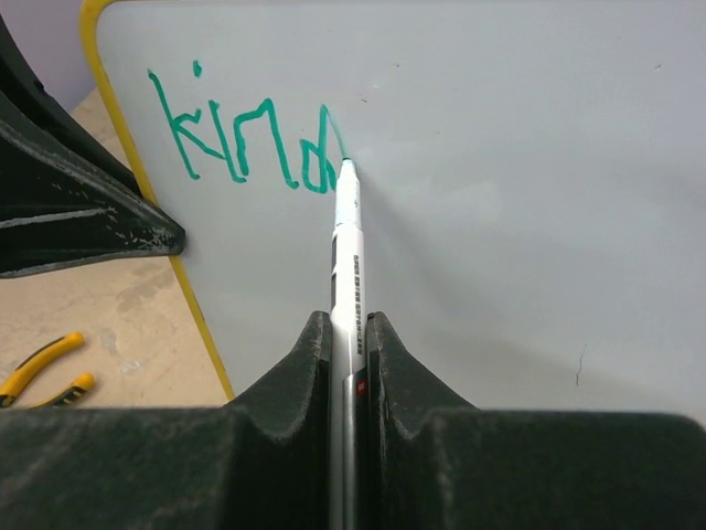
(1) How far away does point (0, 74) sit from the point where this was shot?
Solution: 18.3 cm
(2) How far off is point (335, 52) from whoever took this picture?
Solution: 15.2 cm
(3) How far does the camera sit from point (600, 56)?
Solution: 13.2 cm
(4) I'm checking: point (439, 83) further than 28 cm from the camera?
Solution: Nope
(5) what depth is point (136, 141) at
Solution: 19.7 cm
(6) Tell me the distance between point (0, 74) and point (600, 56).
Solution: 21.0 cm
